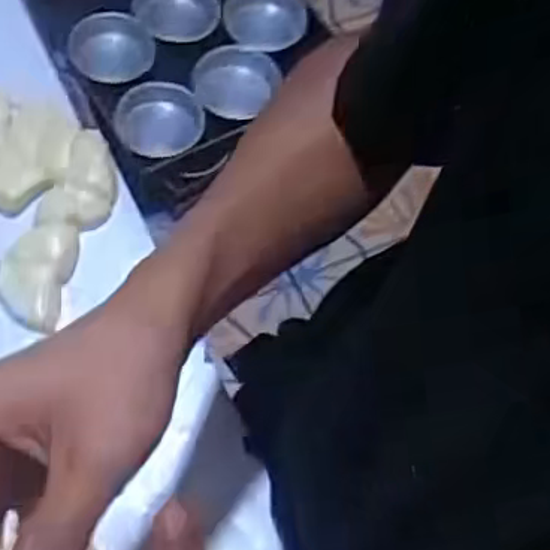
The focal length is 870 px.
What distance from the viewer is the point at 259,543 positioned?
1.771 ft

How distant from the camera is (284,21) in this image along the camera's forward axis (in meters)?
1.818

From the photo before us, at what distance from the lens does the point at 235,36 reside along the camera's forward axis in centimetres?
170.1

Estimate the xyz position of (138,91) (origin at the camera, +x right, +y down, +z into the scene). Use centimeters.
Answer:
(-25.1, -33.7, 157.6)

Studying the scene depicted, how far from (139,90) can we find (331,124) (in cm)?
121.5

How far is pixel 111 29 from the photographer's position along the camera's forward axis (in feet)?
5.417

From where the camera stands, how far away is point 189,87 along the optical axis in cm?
159.9

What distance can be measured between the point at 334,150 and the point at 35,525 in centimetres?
22.6

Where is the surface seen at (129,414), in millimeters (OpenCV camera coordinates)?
(-48, 46, 283)

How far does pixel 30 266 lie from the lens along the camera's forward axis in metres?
0.581

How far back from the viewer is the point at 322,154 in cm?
41.0

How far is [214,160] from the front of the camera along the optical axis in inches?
63.18

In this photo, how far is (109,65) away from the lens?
64.15 inches

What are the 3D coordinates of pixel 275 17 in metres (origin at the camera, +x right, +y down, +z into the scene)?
(0.000, -0.530, 1.791)

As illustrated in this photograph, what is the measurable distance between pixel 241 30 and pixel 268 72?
0.164 meters
